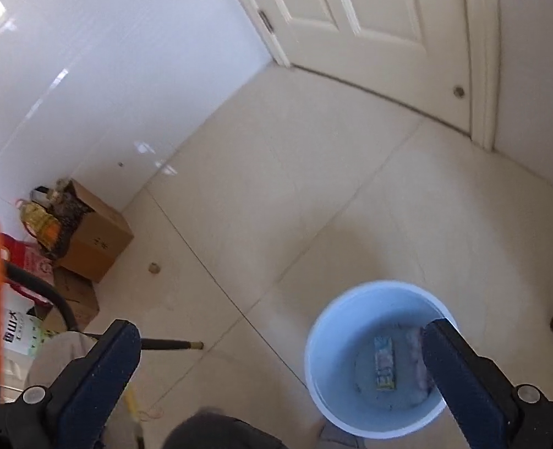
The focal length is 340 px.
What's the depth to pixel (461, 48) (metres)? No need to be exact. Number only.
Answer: 0.59
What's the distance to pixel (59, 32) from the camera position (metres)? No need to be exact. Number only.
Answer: 0.78
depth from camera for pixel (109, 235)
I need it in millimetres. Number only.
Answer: 1119
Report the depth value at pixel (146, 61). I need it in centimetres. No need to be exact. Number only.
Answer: 104
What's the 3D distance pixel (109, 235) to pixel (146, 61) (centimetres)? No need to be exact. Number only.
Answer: 63
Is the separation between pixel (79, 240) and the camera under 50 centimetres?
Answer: no
